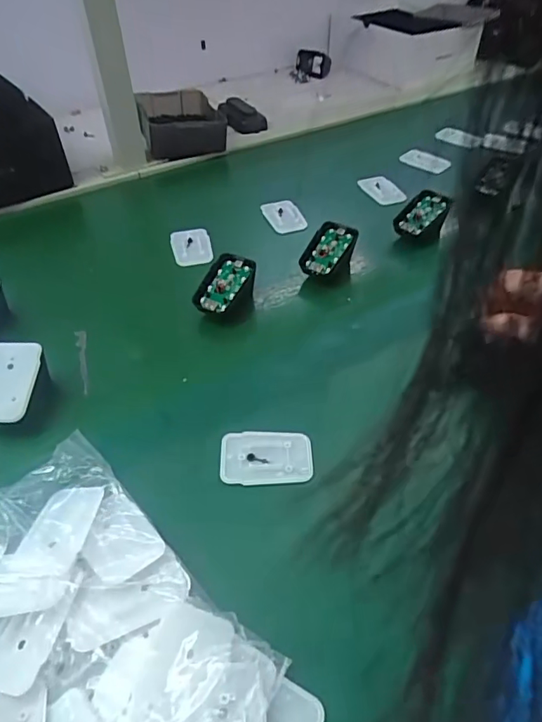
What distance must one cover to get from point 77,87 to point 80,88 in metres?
0.011

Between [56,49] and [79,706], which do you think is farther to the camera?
[56,49]

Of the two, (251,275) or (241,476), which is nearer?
(241,476)

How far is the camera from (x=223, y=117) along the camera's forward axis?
726mm

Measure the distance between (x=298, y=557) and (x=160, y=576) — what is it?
105mm

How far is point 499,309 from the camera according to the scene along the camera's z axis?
0.432 meters

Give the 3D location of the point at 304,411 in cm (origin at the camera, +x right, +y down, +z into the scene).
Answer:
(3.4, 5.2, 51.1)

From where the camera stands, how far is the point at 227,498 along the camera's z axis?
411 mm

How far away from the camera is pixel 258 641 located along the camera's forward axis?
29.6 centimetres

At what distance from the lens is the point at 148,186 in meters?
0.690

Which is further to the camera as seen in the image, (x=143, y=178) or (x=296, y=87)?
(x=296, y=87)

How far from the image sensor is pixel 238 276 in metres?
0.505

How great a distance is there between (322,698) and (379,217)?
0.708 meters

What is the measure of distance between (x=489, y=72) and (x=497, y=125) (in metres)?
0.102

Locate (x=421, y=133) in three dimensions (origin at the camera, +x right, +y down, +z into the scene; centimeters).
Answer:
(29.0, -44.0, 96.1)

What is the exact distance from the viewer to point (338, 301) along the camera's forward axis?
0.533 meters

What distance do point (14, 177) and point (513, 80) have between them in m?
0.985

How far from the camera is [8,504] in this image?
1.105 ft

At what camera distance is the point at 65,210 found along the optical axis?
65.0cm

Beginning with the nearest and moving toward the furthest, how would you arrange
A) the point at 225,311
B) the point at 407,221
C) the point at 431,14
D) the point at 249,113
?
the point at 225,311 < the point at 407,221 < the point at 249,113 < the point at 431,14

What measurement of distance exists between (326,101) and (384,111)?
10.7cm

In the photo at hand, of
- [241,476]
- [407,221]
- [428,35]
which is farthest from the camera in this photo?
[428,35]

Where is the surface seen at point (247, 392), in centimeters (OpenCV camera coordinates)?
(-2.4, 3.2, 50.3)
